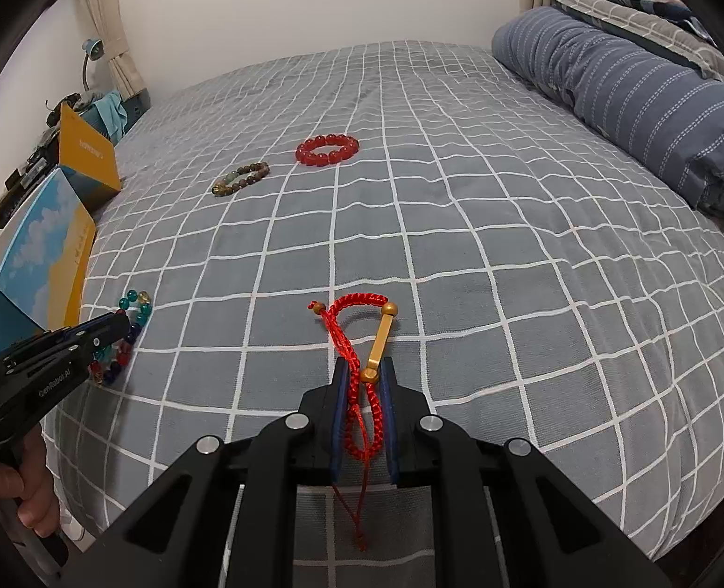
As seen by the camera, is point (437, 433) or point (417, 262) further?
point (417, 262)

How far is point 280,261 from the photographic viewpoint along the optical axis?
7.36 inches

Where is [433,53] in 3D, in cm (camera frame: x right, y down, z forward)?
(22.9, -78.5, 66.9)

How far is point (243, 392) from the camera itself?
13.3 centimetres

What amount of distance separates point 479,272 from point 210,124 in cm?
68.4

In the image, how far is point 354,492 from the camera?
100 millimetres

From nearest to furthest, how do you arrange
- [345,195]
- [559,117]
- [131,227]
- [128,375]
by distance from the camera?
[128,375] < [345,195] < [131,227] < [559,117]

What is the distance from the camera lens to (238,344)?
0.497 feet

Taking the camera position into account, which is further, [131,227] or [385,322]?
[131,227]

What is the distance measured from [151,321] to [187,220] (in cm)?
11.3

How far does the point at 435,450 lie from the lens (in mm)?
64

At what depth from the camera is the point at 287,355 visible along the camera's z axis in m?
0.145

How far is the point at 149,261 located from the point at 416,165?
26.6cm

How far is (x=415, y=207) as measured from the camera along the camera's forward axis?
8.17 inches

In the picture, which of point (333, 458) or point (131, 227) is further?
point (131, 227)

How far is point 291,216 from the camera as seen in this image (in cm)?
21.5

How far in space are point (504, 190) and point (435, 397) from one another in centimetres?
18.6

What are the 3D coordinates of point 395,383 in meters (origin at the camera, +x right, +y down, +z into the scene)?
(0.011, 0.031, 0.096)

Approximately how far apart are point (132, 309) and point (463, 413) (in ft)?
0.792

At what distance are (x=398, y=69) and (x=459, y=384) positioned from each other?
2.800 ft

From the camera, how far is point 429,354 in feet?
0.466

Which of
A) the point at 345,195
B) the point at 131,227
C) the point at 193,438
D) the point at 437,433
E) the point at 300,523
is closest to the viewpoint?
the point at 437,433

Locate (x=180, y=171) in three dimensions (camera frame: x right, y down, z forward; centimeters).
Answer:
(-27.5, -18.5, 34.3)
